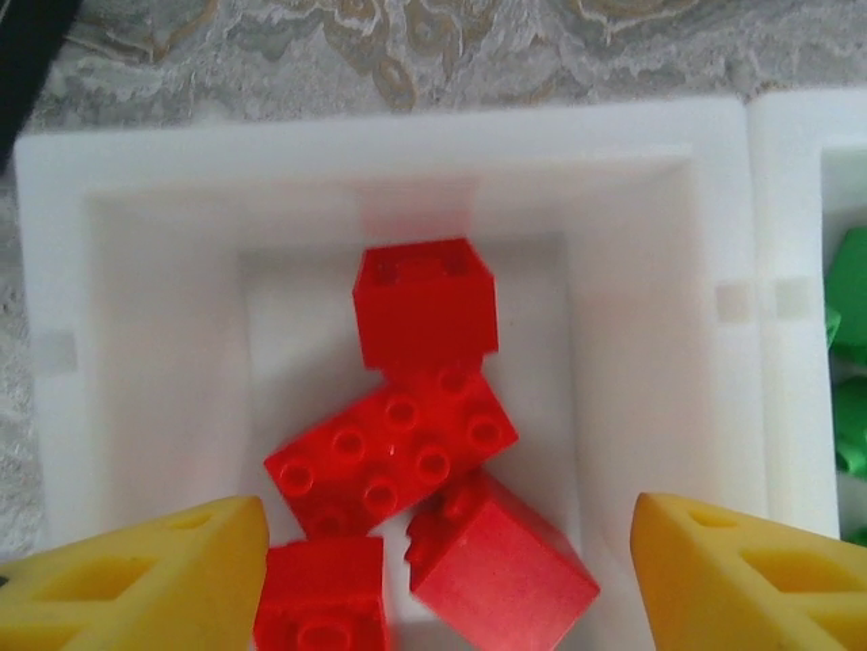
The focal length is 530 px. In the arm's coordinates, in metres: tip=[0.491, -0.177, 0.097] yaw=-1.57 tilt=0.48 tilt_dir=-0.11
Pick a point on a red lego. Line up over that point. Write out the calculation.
Red lego: pixel (495, 570)
Going straight down, the gripper lands at: (437, 464)
Gap right in the image ≈ 0.015 m
Gap up in the image ≈ -0.024 m
Image right, in the arm's axes = (cos(yaw), sin(yaw)) = (cos(-1.57), sin(-1.57)) = (0.001, -1.000)
Image up, in the arm's axes = (-sin(yaw), cos(yaw)) = (1.000, 0.001)
Move = gap right · image right + gap up · image up = 0.015 · (0.001, -1.000) + (-0.024) · (1.000, 0.001) = (-0.024, -0.015) m
New position = tip + move = (0.491, -0.177) + (-0.024, -0.015) = (0.467, -0.192) m
Distance to move = √((-0.024)² + (-0.015)²) = 0.028 m
Lined up to begin with (within 0.02 m)? 0.028 ≥ 0.02, so no
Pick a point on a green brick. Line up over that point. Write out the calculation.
Green brick: pixel (847, 277)
Going straight down, the gripper lands at: (437, 464)
Gap right in the image ≈ 0.123 m
Gap up in the image ≈ 0.051 m
Image right, in the arm's axes = (cos(yaw), sin(yaw)) = (cos(-1.57), sin(-1.57)) = (0.001, -1.000)
Image up, in the arm's axes = (-sin(yaw), cos(yaw)) = (1.000, 0.001)
Move = gap right · image right + gap up · image up = 0.123 · (0.001, -1.000) + 0.051 · (1.000, 0.001) = (0.051, -0.123) m
New position = tip + move = (0.491, -0.177) + (0.051, -0.123) = (0.542, -0.300) m
Distance to move = √(0.051² + (-0.123)²) = 0.133 m
Lined up to begin with (within 0.02 m)? 0.133 ≥ 0.02, so no
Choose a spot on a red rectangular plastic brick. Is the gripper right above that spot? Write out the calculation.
Red rectangular plastic brick: pixel (426, 427)
Going straight down, the gripper lands at: (437, 464)
Gap right in the image ≈ -0.002 m
Gap up in the image ≈ 0.010 m
Image right, in the arm's axes = (cos(yaw), sin(yaw)) = (cos(-1.57), sin(-1.57)) = (0.001, -1.000)
Image up, in the arm's axes = (-sin(yaw), cos(yaw)) = (1.000, 0.001)
Move = gap right · image right + gap up · image up = -0.002 · (0.001, -1.000) + 0.010 · (1.000, 0.001) = (0.010, 0.002) m
New position = tip + move = (0.491, -0.177) + (0.010, 0.002) = (0.501, -0.175) m
Distance to move = √(0.010² + 0.002²) = 0.010 m
Lined up (within 0.02 m)? 0.010 < 0.02, so yes
